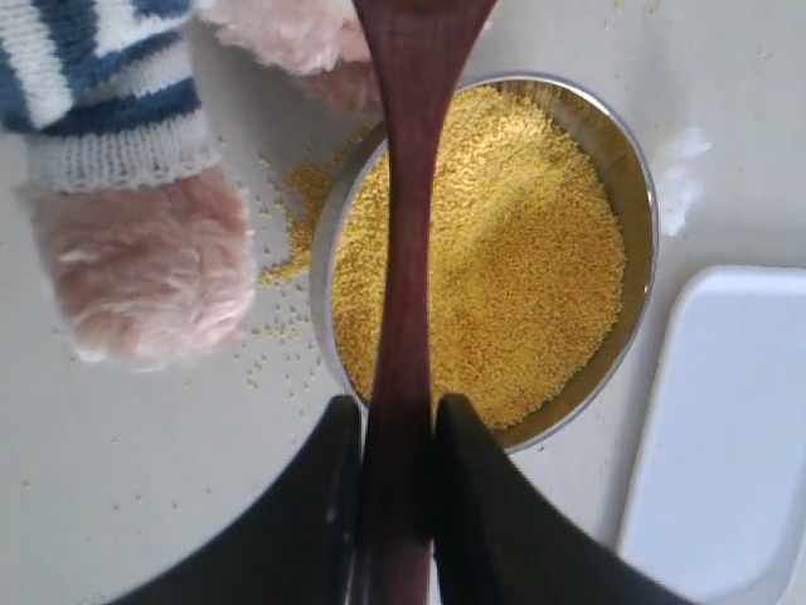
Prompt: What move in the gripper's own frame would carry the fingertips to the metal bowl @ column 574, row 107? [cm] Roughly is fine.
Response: Move 6 cm right, 5 cm up and 13 cm forward.

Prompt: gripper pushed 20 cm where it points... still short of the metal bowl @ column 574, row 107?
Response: no

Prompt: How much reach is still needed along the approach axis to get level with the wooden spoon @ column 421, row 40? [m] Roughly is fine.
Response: 0.01 m from the fingertips.

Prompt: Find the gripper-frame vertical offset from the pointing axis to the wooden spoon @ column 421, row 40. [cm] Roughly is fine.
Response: It's 7 cm up in the gripper's frame.

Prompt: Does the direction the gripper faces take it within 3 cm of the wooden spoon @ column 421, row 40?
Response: no

